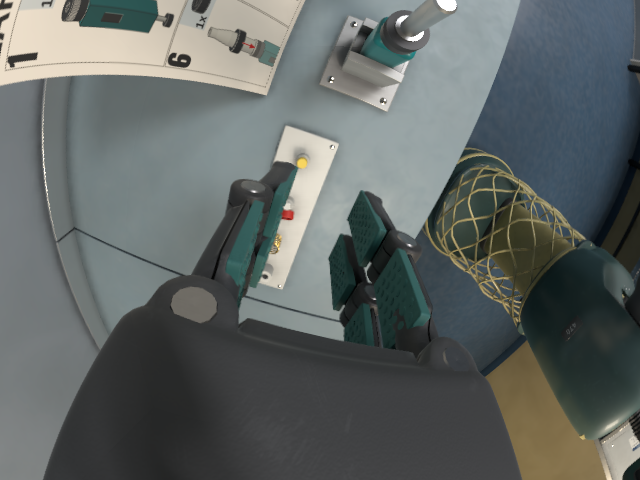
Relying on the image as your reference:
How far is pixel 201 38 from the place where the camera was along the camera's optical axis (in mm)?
144

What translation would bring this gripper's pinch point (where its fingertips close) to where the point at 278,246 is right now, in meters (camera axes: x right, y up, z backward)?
(-0.052, -0.013, -0.199)

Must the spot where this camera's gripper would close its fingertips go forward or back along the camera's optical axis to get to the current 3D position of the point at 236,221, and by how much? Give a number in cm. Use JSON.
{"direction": "back", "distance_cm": 6.5}

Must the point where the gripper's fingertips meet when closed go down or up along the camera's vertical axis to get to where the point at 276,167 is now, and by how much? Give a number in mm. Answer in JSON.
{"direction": "up", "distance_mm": 30}

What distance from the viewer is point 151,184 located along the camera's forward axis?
1.028 feet

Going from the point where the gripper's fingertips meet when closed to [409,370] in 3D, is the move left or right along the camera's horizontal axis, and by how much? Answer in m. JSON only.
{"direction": "right", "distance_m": 0.020}

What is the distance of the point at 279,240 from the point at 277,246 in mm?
18

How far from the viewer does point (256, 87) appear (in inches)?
9.23

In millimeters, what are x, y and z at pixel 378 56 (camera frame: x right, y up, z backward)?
(49, 152, -162)

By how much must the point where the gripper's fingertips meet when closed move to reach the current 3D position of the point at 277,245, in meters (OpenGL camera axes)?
(-0.053, -0.012, -0.196)

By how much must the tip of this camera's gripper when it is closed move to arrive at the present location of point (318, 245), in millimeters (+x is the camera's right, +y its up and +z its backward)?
(1, -13, -240)

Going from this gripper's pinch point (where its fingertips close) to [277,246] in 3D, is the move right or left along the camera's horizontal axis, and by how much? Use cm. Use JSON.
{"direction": "left", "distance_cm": 5.3}

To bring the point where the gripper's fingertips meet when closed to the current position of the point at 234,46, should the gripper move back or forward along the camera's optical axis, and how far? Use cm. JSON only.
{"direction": "forward", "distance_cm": 4.7}

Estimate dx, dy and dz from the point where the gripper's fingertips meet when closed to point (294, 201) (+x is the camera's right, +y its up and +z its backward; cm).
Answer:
(-3.1, 4.6, -19.5)

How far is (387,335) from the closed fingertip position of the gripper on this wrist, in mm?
71

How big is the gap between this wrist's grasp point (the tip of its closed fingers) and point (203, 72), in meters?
0.184

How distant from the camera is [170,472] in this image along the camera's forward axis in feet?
0.046

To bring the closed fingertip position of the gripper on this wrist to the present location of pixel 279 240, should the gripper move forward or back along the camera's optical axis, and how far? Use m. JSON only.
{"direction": "forward", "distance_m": 0.212}
